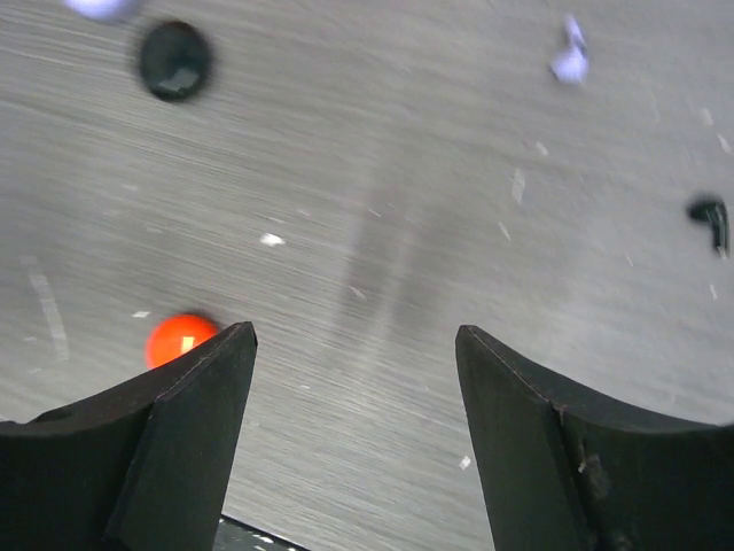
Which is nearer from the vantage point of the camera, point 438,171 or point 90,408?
point 90,408

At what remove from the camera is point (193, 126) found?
0.290 m

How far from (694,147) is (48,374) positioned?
1.439 feet

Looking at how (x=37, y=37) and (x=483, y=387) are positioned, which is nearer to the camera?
(x=483, y=387)

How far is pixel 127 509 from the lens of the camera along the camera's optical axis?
2.78 inches

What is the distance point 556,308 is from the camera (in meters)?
0.263

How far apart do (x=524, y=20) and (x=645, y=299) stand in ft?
0.568

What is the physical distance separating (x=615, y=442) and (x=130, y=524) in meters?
0.074

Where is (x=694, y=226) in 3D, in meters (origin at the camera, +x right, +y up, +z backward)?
(0.186, 0.030, -0.248)

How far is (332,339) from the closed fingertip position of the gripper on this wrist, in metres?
0.139

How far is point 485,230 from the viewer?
0.266m

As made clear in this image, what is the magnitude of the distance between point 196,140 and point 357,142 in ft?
0.346

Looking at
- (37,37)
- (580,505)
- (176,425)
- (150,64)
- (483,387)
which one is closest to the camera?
(580,505)

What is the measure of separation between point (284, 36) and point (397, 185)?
116mm

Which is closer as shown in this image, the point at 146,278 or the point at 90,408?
the point at 90,408

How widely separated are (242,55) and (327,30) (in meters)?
0.056

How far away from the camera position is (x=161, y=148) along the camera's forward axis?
0.295 meters

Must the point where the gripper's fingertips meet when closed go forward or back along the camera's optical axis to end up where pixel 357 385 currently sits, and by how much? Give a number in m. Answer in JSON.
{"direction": "forward", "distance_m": 0.136}

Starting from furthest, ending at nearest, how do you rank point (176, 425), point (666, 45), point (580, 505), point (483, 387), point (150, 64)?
1. point (150, 64)
2. point (666, 45)
3. point (483, 387)
4. point (176, 425)
5. point (580, 505)

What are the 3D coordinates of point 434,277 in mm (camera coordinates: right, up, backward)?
(44, 2, -273)

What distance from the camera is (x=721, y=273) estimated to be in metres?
0.248

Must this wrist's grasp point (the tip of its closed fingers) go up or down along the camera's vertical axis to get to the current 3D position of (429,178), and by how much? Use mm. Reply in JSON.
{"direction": "up", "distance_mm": 79}

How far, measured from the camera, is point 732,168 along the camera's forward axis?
0.243 meters

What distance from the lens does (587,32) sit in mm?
249

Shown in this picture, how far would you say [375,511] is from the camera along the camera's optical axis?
0.290 meters

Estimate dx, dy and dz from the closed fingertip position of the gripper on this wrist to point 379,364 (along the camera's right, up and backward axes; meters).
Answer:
(0.014, -0.035, -0.133)

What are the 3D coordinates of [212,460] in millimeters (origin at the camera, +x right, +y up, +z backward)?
(-36, -44, -110)
